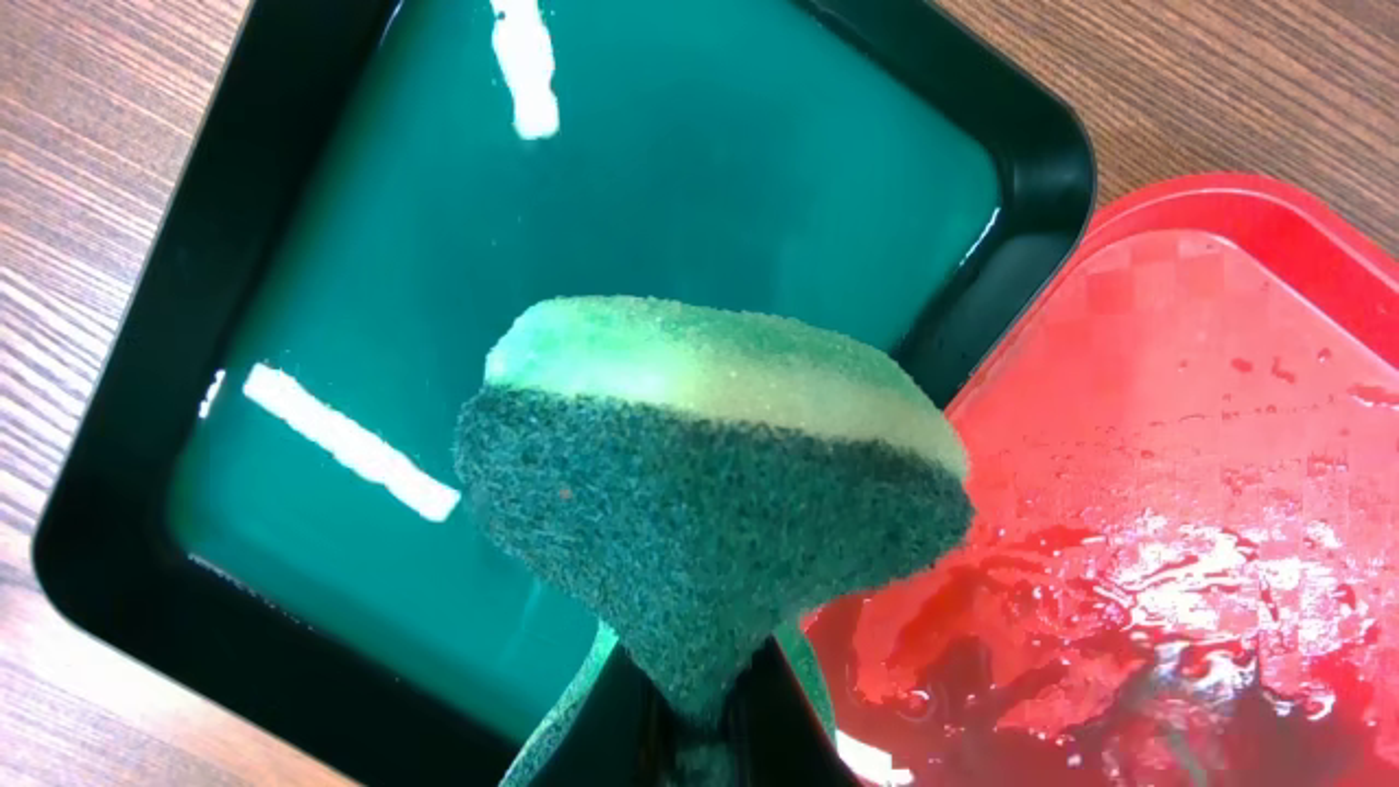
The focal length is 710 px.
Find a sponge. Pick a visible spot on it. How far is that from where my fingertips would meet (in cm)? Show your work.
Where the fingertips would meet: pixel (693, 646), depth ≈ 9.5 cm
Sponge: pixel (711, 460), depth ≈ 6.5 cm
Ahead = object depth - fingertip depth = 6.5 - 9.5 = -3.0 cm
Right of the fingertips ≈ 0.2 cm
Down from the fingertips ≈ -2.8 cm
Straight-line distance = √(ahead² + right² + down²) = √((-3.0)² + 0.2² + (-2.8)²) = 4.1 cm
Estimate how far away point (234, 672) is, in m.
0.23
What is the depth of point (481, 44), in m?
0.20
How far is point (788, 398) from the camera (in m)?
0.07
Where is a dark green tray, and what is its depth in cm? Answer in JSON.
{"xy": [783, 156], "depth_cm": 19.9}
